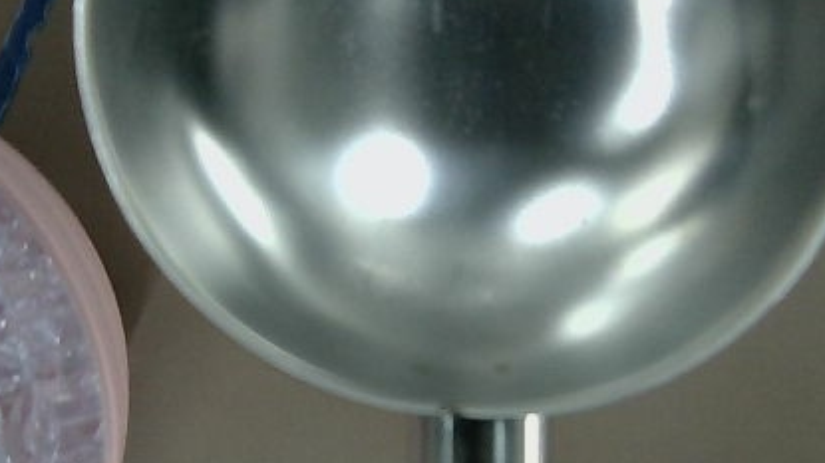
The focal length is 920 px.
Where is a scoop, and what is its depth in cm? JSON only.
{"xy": [480, 74], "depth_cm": 12.3}
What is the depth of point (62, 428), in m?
0.28
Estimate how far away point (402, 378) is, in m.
0.12
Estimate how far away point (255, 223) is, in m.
0.12
